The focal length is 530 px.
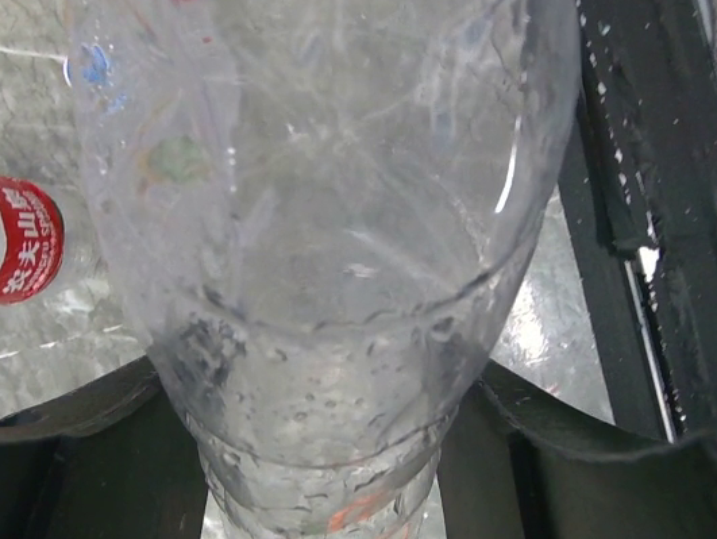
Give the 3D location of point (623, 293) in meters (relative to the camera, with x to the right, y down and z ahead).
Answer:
(0.150, 0.014, 0.300)

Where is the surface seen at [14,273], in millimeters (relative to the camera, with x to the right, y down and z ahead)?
(-152, 2, 230)

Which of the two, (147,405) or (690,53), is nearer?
(147,405)

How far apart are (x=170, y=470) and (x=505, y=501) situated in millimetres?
60

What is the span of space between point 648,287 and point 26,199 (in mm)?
324

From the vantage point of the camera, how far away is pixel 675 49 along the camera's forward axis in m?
0.287

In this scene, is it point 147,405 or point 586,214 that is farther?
point 586,214

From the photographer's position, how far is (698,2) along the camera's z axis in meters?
0.284

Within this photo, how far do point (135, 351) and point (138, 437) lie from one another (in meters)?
0.246

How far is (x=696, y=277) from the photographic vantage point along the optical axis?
0.961ft

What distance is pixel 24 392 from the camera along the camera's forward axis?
0.312m

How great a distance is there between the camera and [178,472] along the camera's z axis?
10.2 cm

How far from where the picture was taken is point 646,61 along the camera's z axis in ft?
0.947

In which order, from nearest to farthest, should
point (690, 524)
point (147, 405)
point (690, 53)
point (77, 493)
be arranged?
point (690, 524)
point (77, 493)
point (147, 405)
point (690, 53)

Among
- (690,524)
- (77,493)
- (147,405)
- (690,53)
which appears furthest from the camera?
(690,53)

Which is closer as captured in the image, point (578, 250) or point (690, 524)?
point (690, 524)

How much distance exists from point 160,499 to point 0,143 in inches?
11.86

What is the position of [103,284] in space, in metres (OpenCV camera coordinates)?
(-0.150, 0.009, 0.308)

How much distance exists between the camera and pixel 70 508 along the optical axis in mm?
62

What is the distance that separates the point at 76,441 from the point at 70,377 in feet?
0.938

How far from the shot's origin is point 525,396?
92 mm

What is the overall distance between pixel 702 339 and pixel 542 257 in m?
0.100

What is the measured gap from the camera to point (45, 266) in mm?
250
